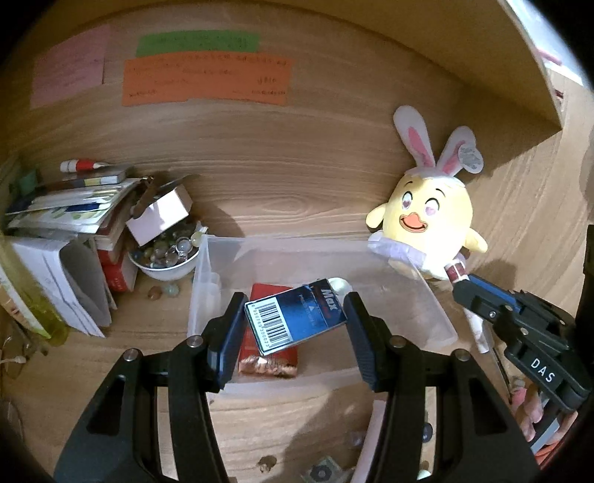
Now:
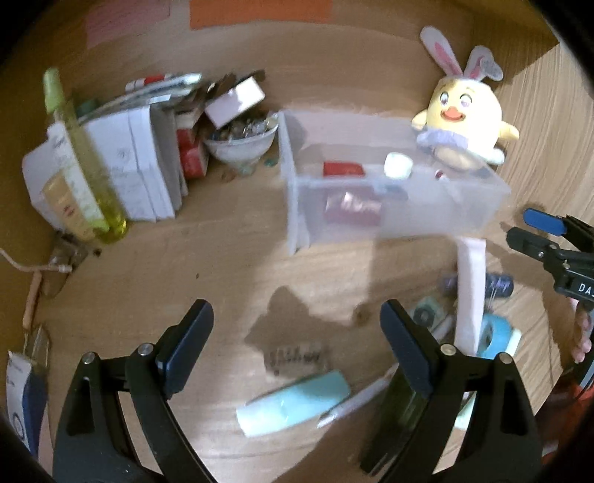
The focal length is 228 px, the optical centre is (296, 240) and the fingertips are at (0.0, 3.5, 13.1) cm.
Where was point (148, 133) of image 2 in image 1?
[64, 277]
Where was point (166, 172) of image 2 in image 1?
[89, 302]
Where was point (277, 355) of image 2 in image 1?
out of view
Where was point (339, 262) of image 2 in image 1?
[249, 418]
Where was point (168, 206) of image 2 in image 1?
[96, 328]
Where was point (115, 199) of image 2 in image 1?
[53, 308]
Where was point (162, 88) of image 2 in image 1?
[79, 205]
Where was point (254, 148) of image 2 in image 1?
[176, 273]
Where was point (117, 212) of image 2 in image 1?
[56, 319]
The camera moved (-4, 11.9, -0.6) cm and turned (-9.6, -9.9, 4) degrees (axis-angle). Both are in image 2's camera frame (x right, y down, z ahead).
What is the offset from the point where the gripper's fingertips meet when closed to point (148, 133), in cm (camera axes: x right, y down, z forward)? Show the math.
Match in image 1: (64, 277)
Lens distortion: too large to triangulate
Depth ≈ 15.9 cm
Right of the camera ≈ -13.5 cm
Down from the camera ≈ -9.7 cm
From the fingertips = (right, down, depth) - fingertips = (-13.5, -9.7, 15.9) - (0.0, 3.5, 13.1) = (-13.5, -13.2, 2.8) cm
Between the fingers? no
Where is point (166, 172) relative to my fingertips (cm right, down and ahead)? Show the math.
Match in image 1: (89, 302)
Lens distortion: too large to triangulate
Depth ≈ 20.5 cm
Right of the camera ≈ -13.7 cm
Down from the camera ≈ -7.1 cm
From the fingertips = (right, down, depth) - fingertips = (-13.7, -7.1, 20.5) - (0.0, 3.5, 13.1) = (-13.7, -10.6, 7.4) cm
Between the fingers? no
